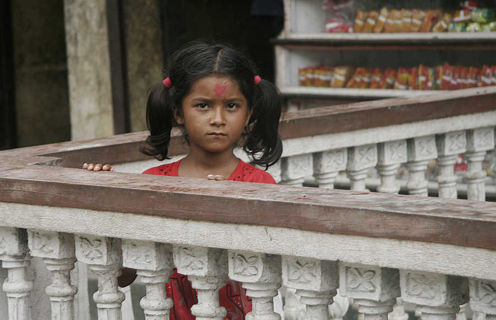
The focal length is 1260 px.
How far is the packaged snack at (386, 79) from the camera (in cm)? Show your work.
Edges: (390, 68), (384, 88)
Actual span ≈ 17.1 cm
Span in the image = √((390 - 384)² + (88 - 68)²) = 21 px
Depth = focal length · actual span / span in the image = 1260 · 17.1 / 21 = 1026.0 cm
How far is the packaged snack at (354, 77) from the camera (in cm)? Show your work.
Edges: (357, 67), (352, 88)
Actual span ≈ 17.3 cm
Span in the image = √((357 - 352)² + (88 - 67)²) = 22 px
Depth = focal length · actual span / span in the image = 1260 · 17.3 / 22 = 990.8 cm
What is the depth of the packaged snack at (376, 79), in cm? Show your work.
Edges: (379, 68), (373, 88)
Actual span ≈ 17.1 cm
Span in the image = √((379 - 373)² + (88 - 68)²) = 21 px
Depth = focal length · actual span / span in the image = 1260 · 17.1 / 21 = 1026.0 cm
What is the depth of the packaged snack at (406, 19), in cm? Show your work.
Edges: (406, 9), (406, 32)
Actual span ≈ 17.1 cm
Span in the image = 32 - 9 = 23 px
Depth = focal length · actual span / span in the image = 1260 · 17.1 / 23 = 936.8 cm
